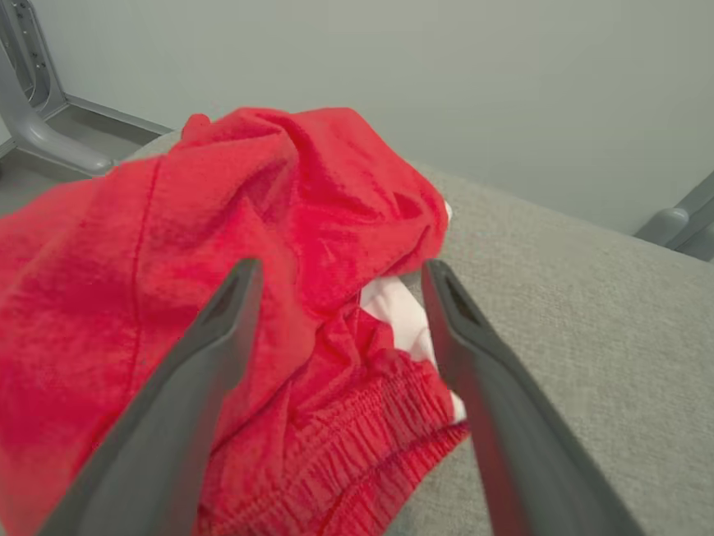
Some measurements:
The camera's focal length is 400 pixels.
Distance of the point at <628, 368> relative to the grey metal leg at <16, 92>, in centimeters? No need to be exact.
78 cm.
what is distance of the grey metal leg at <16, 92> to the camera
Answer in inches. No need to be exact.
21 in.
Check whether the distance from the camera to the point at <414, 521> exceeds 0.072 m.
Yes.
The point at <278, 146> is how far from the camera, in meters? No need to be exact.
0.13 m.
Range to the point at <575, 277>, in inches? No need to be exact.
9 in.
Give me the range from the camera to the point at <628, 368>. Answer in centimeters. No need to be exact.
19 cm.
